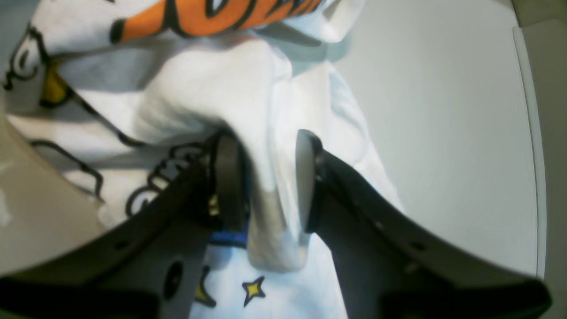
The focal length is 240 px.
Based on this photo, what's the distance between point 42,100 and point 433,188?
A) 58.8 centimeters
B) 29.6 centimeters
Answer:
B
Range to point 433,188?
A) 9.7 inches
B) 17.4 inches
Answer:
A
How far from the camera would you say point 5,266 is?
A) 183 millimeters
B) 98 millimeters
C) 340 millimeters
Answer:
B
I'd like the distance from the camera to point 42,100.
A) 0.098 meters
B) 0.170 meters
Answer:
A
